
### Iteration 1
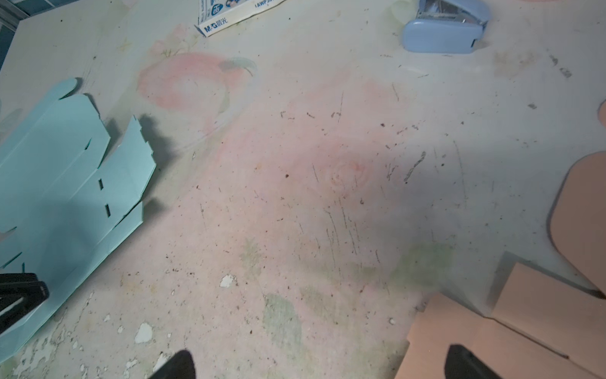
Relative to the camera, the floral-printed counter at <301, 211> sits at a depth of 0.229 metres.

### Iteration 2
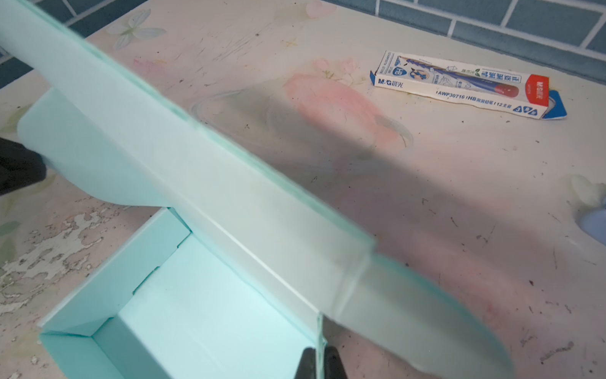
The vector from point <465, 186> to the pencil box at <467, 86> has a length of 0.118 metres.
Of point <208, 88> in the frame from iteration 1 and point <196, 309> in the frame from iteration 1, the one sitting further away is point <208, 88> in the frame from iteration 1.
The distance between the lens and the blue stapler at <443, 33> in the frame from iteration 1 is 0.209 metres.
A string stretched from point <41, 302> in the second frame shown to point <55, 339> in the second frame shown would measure 0.078 metres.
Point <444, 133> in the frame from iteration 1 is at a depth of 0.205 metres.
